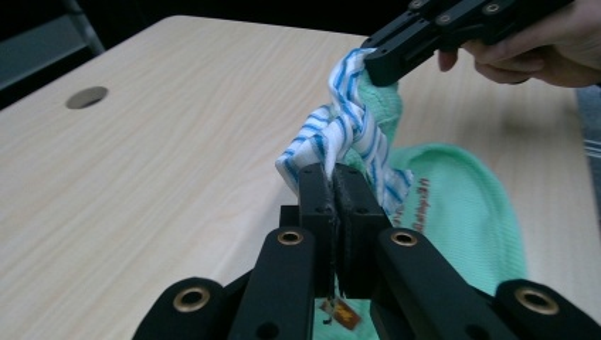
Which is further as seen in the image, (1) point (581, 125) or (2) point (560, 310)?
(1) point (581, 125)

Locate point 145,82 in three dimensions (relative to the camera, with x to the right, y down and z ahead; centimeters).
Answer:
(-19.6, -11.0, 38.8)

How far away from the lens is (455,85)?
0.339m

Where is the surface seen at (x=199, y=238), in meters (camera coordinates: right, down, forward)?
(-0.074, 0.052, 0.228)

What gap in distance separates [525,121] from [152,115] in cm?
38.4

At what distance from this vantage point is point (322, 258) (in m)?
0.073

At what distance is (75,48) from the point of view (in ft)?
4.915

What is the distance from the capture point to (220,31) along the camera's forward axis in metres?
0.476

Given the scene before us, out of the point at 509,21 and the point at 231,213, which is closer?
the point at 509,21

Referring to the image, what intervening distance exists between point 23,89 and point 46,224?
1.827m

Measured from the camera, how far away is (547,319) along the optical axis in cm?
4.8

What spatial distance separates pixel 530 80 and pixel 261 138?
30.4 centimetres

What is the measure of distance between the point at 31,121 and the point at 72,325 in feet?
0.907

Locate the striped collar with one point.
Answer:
(340, 135)

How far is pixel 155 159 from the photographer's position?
11.43 inches

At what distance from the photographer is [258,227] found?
0.231 metres

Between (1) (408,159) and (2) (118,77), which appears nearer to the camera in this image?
(1) (408,159)

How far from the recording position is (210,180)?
26.7 cm
